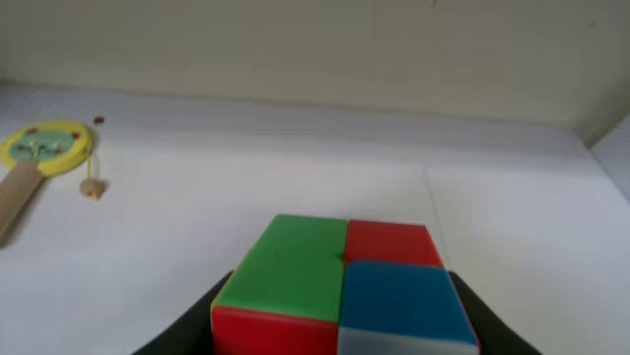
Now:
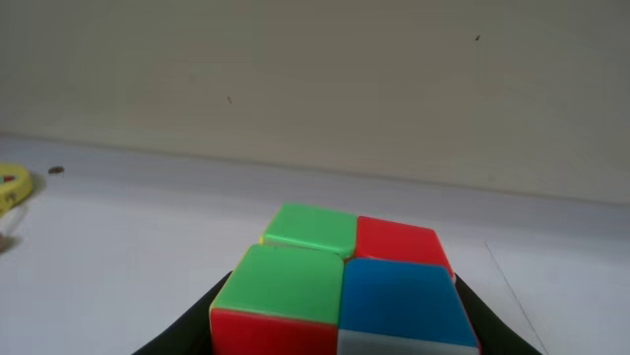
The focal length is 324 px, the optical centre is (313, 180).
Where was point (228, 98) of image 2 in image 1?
[231, 53]
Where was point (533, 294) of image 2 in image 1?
[447, 201]
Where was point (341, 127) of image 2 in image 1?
[324, 73]
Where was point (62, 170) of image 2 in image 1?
[103, 119]
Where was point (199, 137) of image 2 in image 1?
[208, 84]
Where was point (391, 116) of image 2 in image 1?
[365, 64]
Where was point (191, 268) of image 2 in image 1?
[229, 196]
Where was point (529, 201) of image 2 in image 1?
[468, 126]
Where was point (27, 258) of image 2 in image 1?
[121, 196]
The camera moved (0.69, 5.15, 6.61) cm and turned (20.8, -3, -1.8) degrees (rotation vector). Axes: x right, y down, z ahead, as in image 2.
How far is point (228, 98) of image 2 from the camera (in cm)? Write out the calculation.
Match in image 1: (231, 53)
Lens distortion: small
Corrected for the turn = (231, 53) rotated by (-20.8, 3, 1.8) degrees = (256, 175)
Disparity in y = 175 − 98 = 77 px
Pixels from centre = 175 − 180 = -5 px
Depth = (focal length × move down − pixels from centre × move ahead) / disparity = (324 × 5.15 − (-5) × 6.61) / 77 = (1668.6 − (-33.05)) / 77 = 1701.65 / 77 = 22.1 cm
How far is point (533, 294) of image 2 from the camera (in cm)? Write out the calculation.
Match in image 1: (447, 201)
Lens distortion: small
Corrected for the turn = (447, 201) rotated by (-20.8, 3, 1.8) degrees = (479, 335)
Disparity in x = 479 − 533 = -54 px
Pixels from centre = 479 − 313 = 166 px
Depth = (focal length × move right − pixels from centre × move ahead) / disparity = (324 × 0.69 − 166 × 6.61) / (-54) = (223.56 − 1097.26) / (-54) = -873.7 / (-54) = 16.2 cm
